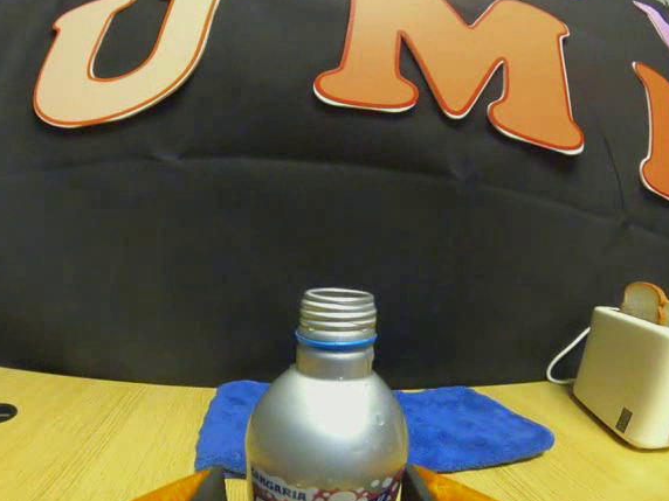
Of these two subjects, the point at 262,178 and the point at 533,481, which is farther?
the point at 262,178

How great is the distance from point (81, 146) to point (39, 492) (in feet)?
1.293

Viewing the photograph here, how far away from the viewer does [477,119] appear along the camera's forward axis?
405 mm

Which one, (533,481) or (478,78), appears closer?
(533,481)

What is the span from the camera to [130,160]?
1.166 ft

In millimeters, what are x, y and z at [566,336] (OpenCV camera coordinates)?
(360, 130, 481)

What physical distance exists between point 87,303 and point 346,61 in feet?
1.406

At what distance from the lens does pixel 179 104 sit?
1.178 ft

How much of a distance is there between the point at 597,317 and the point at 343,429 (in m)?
0.508

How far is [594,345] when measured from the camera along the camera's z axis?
420mm

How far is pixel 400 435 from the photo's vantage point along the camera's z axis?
107 millimetres

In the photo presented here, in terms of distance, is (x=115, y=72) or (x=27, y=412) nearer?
(x=27, y=412)

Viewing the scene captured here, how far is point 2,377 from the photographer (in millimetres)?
310

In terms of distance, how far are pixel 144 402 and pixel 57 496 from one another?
0.590ft

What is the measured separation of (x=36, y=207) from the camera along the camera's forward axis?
33.7cm

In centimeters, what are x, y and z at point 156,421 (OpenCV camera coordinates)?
(-17.2, 18.0, 29.3)

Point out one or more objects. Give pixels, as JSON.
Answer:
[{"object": "water bottle", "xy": [326, 477]}]

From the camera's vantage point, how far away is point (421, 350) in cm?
43.2
